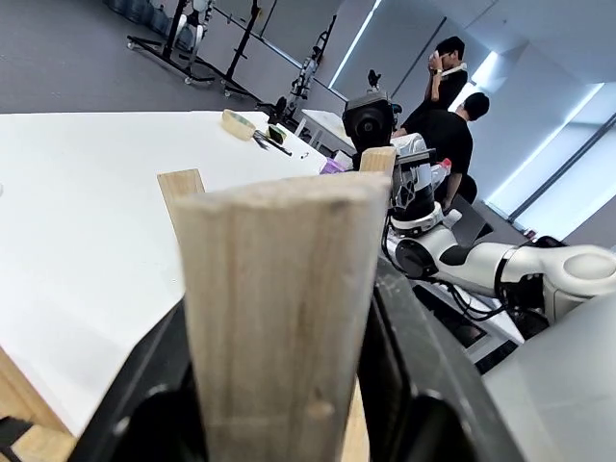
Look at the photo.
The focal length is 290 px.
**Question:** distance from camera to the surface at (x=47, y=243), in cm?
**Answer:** ~32.8 centimetres

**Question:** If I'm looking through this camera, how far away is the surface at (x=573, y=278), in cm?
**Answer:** ~32.3 centimetres

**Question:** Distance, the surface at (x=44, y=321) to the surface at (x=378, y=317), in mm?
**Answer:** ~331 millimetres

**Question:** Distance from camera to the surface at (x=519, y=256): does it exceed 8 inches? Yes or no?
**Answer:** yes

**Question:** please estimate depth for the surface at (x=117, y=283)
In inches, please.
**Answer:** ~13.4 inches

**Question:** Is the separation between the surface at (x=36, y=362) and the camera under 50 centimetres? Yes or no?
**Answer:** yes

